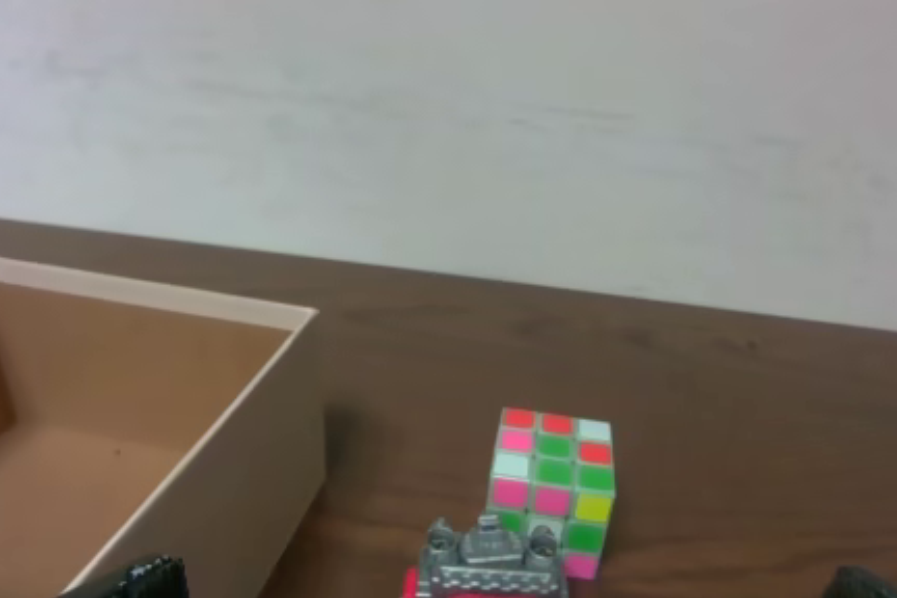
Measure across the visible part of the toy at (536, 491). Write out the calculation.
True size ~ 5.4 cm
Edges: (491, 484), (614, 503)
Size in pixels = sqrt((614 - 491)**2 + (503 - 484)**2) = 124 px
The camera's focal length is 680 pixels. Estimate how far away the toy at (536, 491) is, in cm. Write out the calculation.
Depth = focal length * true size / size in pixels = 680 * 5.4 / 124 = 29.6 cm
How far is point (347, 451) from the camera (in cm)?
38.5
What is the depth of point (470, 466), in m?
0.39
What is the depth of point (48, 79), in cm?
55.1
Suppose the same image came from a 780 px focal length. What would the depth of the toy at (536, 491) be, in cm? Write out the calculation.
Depth = focal length * true size / size in pixels = 780 * 5.4 / 124 = 34.0 cm
